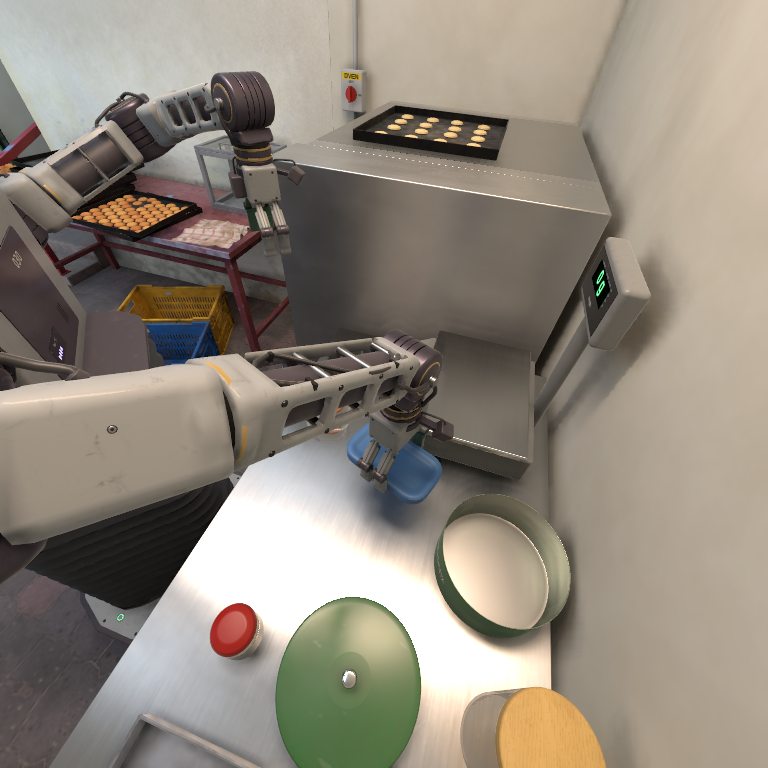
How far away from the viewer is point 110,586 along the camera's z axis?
0.925 m

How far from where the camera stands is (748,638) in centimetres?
25.5

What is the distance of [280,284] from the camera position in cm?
241.3

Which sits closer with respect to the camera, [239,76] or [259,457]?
[259,457]

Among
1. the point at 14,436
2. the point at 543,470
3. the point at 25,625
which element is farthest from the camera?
the point at 25,625

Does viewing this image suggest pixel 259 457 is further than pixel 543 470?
No

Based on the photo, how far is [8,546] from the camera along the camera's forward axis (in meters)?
0.153

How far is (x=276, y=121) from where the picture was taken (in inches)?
69.08

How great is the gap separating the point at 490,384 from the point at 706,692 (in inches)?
21.34

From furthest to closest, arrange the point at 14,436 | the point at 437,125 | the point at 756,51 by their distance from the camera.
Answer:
the point at 437,125 > the point at 756,51 > the point at 14,436

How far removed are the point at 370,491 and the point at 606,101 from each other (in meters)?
1.393

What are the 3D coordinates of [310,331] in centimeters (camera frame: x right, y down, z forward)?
(-24.7, -17.6, 116.3)

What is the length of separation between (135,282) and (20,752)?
2.678 m

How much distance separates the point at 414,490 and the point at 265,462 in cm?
32.8

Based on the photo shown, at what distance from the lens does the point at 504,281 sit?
0.843m

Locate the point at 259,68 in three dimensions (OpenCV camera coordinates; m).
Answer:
(-0.583, -1.476, 1.620)

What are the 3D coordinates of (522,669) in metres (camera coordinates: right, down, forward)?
(0.204, 0.420, 0.510)

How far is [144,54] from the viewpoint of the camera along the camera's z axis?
172.5 centimetres

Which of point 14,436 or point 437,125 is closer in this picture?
point 14,436

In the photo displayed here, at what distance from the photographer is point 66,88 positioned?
6.445 ft

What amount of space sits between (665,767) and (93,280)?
11.989 ft

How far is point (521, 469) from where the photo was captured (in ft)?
2.212

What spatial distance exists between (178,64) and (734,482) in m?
2.549
